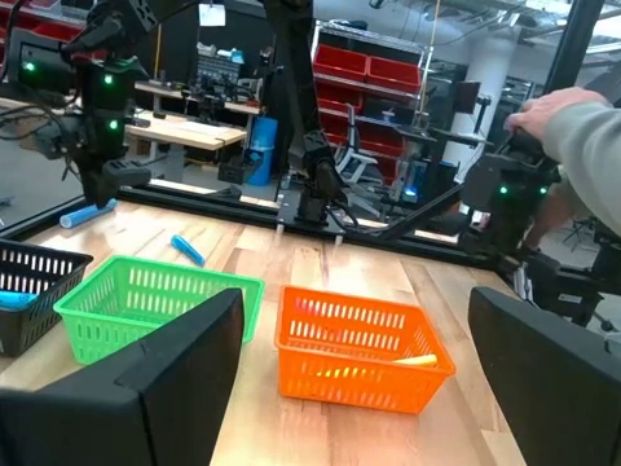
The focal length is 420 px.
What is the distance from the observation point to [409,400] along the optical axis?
0.355 metres

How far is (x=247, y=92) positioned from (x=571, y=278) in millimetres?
3233

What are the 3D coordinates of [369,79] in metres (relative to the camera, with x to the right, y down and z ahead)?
(0.484, -1.257, 3.428)

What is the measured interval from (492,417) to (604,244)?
1.890 feet

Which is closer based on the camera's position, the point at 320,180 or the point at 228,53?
the point at 320,180

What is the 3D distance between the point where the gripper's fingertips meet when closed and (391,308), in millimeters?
344

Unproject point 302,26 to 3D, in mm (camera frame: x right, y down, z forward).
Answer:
(-12, -309, 628)

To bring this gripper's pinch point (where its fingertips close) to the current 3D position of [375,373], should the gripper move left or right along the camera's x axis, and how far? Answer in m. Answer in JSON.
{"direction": "right", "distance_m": 0.040}

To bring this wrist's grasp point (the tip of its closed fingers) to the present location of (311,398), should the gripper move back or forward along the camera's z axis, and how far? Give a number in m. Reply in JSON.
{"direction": "forward", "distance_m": 0.248}

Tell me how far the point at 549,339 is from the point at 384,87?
11.898ft

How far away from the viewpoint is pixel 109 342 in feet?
1.078

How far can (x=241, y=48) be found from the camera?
3.721m

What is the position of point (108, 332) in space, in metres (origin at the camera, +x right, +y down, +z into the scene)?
(-0.156, 0.076, 0.325)

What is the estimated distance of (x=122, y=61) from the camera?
1.830 feet

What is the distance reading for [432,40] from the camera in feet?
12.216

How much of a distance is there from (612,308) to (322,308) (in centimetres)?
298.7

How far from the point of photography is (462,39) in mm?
3878

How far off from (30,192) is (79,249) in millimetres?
2690

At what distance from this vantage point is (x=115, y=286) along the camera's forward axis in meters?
0.415

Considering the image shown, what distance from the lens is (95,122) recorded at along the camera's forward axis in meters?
0.561

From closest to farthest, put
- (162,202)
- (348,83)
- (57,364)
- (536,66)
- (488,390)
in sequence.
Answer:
1. (57,364)
2. (488,390)
3. (162,202)
4. (348,83)
5. (536,66)

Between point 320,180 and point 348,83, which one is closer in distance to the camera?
point 320,180

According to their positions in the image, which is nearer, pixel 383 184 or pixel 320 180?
pixel 320 180

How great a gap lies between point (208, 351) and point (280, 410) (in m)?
0.289

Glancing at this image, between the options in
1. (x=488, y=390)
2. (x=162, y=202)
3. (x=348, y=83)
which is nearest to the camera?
(x=488, y=390)

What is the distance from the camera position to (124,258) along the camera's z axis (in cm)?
41.9

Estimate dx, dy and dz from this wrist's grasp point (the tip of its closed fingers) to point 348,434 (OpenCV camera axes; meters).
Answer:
(0.017, 0.142, 0.224)
